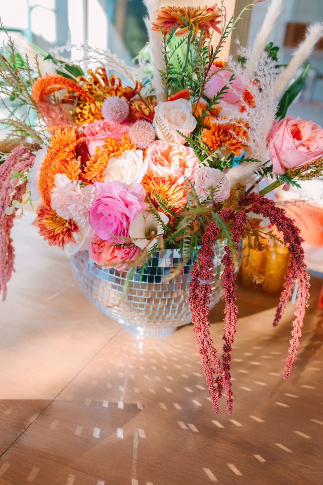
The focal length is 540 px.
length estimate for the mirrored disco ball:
193 mm
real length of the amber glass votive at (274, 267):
89 mm
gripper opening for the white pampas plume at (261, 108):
64 mm
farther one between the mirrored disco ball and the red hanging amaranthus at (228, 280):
the mirrored disco ball
